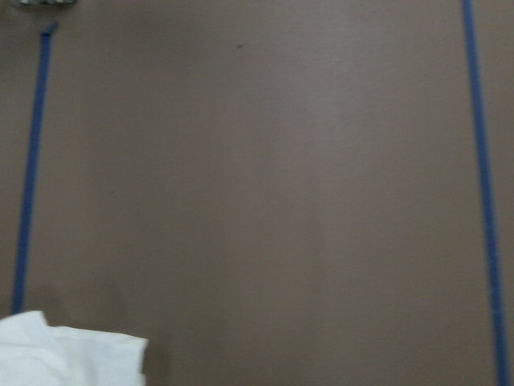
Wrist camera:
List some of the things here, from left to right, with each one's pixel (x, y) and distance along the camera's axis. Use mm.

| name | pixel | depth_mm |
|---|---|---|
| blue tape strip | [24, 233] | 321 |
| white cloth | [33, 352] | 299 |
| blue tape strip | [489, 227] | 315 |

